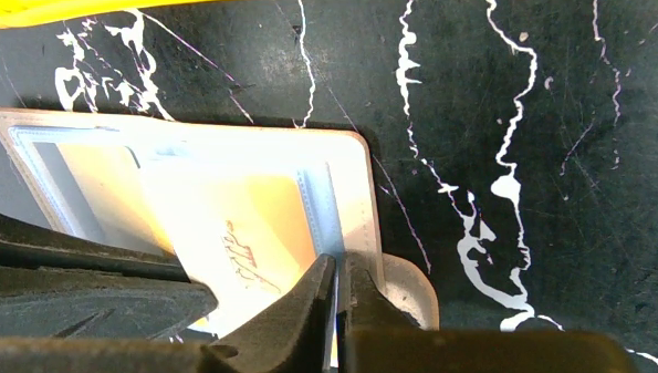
The camera is separated from pixel (320,58) by 12 centimetres.
Measured from the camera, the farther of pixel (367,39) and pixel (55,286) is pixel (55,286).
Relative to the camera, pixel (291,1) sits at a depth of 12 centimetres.
From the lens, pixel (55,267) is about 16 centimetres away.
The real-world distance between pixel (400,251) and pixel (291,1) is approximately 8 centimetres.
When pixel (400,251) and pixel (640,66) are compared by distance to the camera, the closer is pixel (640,66).
Straight-line distance, pixel (640,66) to pixel (320,58): 7 centimetres.
